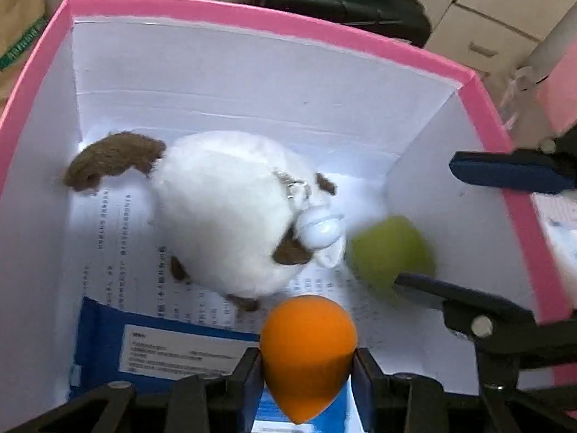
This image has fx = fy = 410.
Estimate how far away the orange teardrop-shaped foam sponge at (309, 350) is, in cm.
15.8
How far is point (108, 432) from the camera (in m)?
0.072
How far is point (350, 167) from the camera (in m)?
0.263
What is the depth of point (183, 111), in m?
0.200
